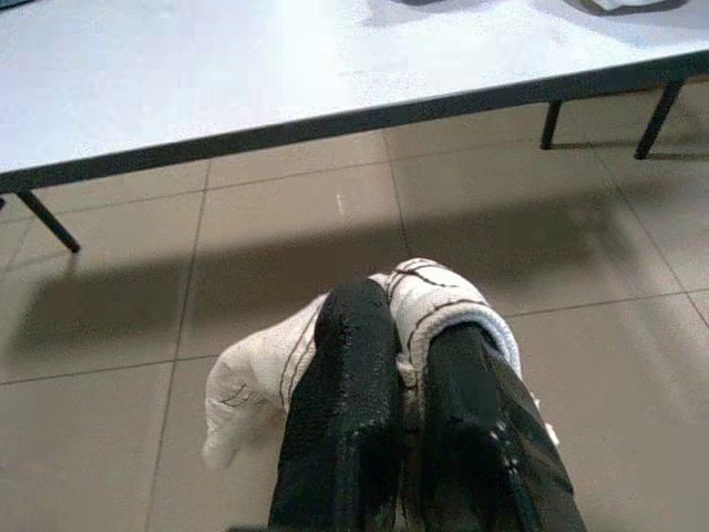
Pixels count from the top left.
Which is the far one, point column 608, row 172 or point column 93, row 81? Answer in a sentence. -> Between point column 608, row 172 and point column 93, row 81, the greater distance from the camera belongs to point column 608, row 172.
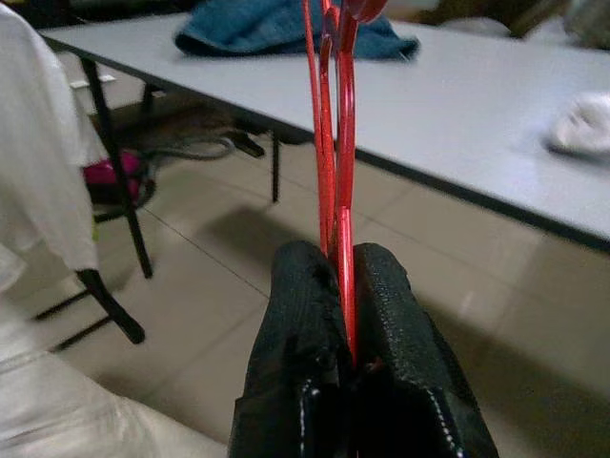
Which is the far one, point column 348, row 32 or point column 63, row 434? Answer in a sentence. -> Between point column 348, row 32 and point column 63, row 434, the greater distance from the camera belongs to point column 63, row 434.
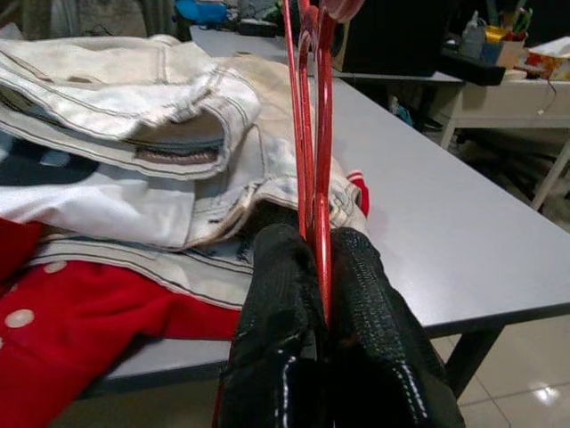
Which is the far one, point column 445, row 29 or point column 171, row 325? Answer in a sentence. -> Between point column 445, row 29 and point column 171, row 325, the greater distance from the camera belongs to point column 445, row 29.
